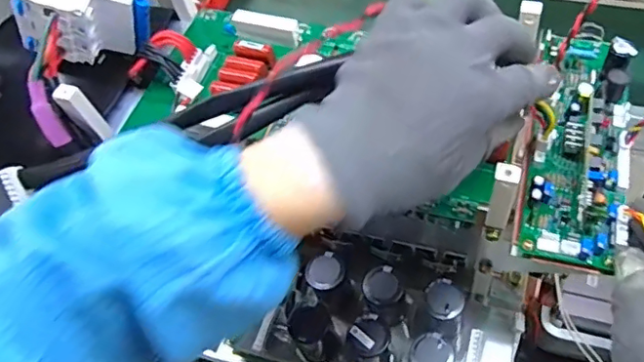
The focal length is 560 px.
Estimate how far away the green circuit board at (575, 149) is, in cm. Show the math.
Opposite edges: (600, 27), (562, 265)
Physical span ≈ 15.1 cm
Apparent span = √((600 − 562)² + (265 − 27)²) = 241 px
Depth = focal length × physical span ÷ apparent span = 560 × 15.1 ÷ 241 = 35.1 cm
